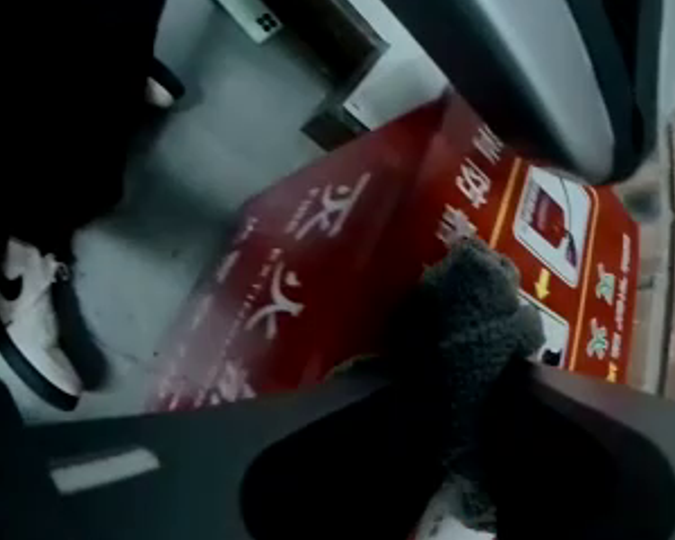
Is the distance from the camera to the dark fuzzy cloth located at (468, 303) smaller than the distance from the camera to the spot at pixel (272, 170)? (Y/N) Y
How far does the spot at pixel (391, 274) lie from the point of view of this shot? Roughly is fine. 0.12 meters
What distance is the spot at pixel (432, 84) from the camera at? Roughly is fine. 0.48 meters
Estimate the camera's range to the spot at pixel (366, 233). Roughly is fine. 0.14 meters
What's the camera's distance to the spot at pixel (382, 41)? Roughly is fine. 0.60 meters
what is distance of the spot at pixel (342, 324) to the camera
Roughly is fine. 0.12 meters
